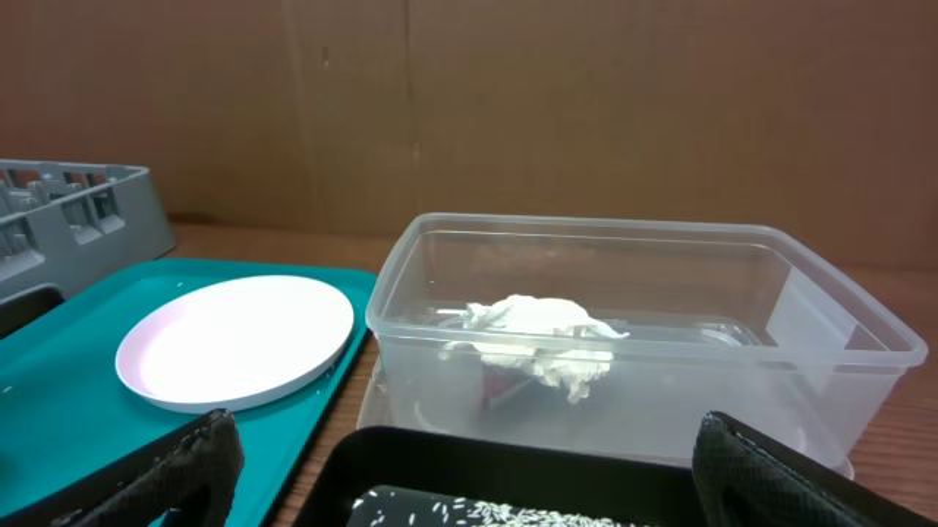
what is distance of the plate at pixel [232, 346] to the camera
[centimetres] Answer in JSON.
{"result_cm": 40.9}

Side offset from my fingertips to the plate at pixel [232, 346] in centimetres? Answer in JSON. Use signs: + is right.
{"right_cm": -20.3}

